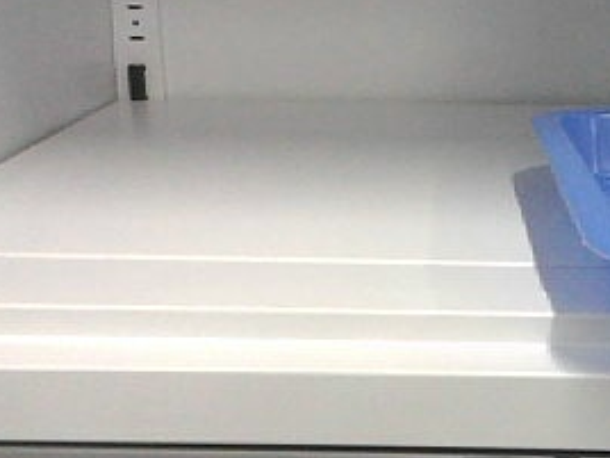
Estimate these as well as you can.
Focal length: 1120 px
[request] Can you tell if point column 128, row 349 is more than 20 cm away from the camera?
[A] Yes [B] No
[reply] A
